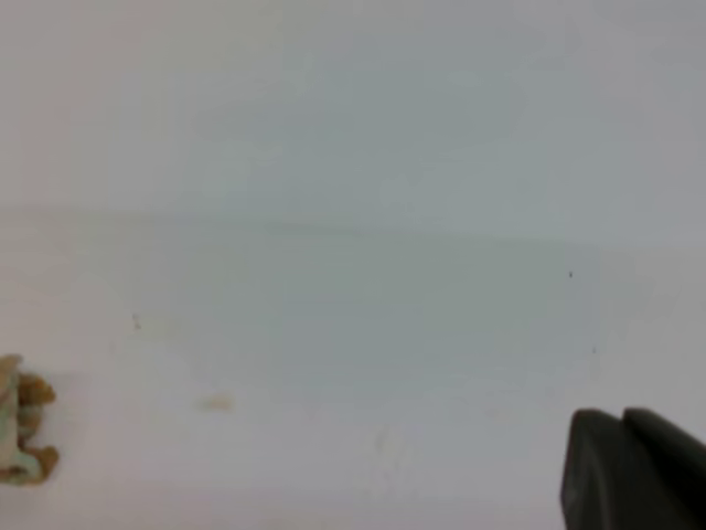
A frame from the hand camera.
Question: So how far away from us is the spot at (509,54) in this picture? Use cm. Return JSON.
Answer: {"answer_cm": 58.0}

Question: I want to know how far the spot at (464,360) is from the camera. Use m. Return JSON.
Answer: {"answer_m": 0.495}

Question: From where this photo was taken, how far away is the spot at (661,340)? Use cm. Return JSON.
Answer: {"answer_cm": 56.2}

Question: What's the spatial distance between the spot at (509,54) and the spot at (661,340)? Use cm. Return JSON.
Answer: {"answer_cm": 27.3}

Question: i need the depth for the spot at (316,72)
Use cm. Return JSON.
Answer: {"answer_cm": 57.3}

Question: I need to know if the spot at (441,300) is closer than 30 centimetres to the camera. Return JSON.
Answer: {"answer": false}

